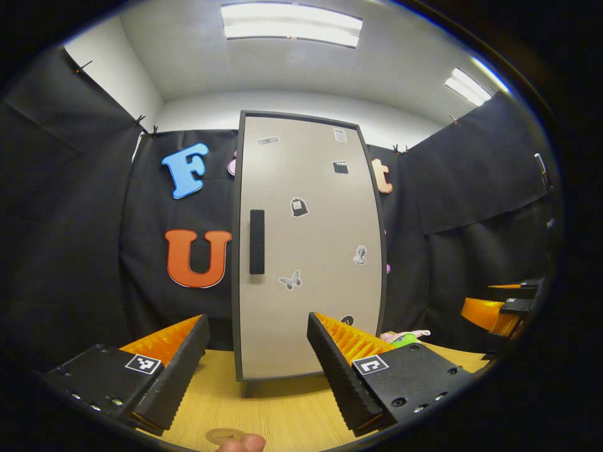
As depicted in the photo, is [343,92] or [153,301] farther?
[343,92]

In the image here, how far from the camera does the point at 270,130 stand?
0.502 meters

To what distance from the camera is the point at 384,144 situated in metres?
1.498

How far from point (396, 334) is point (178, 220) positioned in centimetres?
112.1

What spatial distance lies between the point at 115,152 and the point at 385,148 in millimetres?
1705

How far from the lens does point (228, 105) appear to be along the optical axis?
154.8 cm

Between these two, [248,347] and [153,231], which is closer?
[248,347]

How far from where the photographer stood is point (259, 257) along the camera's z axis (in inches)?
15.53

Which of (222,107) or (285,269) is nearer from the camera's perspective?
(285,269)

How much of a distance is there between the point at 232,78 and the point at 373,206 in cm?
210.7

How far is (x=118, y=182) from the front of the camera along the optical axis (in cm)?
65.1

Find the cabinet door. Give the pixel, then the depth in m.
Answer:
[307,251], 0.440 m

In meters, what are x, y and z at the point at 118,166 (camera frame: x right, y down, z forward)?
(-0.886, -0.354, 0.643)

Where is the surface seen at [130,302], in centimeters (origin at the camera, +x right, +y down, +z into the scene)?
(-76.8, 41.4, 61.5)

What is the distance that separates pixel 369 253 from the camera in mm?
479

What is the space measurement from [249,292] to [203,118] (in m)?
1.871

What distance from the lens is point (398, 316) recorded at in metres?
0.985

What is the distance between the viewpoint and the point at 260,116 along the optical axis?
514mm
